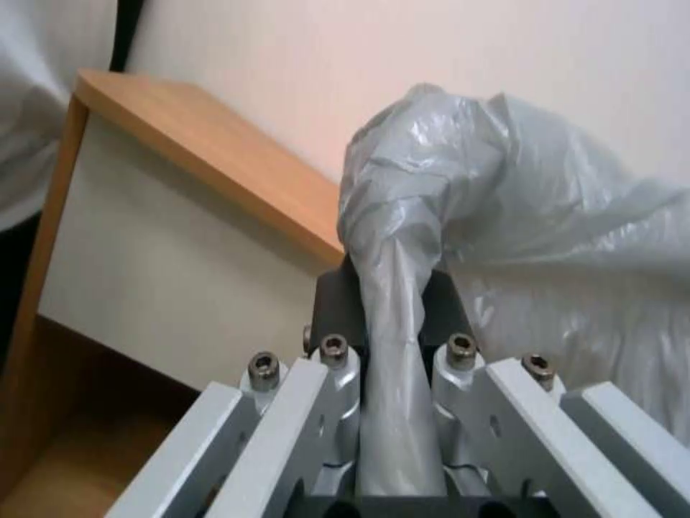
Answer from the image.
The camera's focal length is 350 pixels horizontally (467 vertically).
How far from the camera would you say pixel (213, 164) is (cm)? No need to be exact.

28 centimeters

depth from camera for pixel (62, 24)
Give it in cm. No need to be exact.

34 centimeters

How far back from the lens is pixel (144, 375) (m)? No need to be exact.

0.61 meters

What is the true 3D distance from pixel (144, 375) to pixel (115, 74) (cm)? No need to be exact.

43 centimeters

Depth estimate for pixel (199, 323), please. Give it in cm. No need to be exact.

31 centimeters

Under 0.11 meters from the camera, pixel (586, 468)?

yes

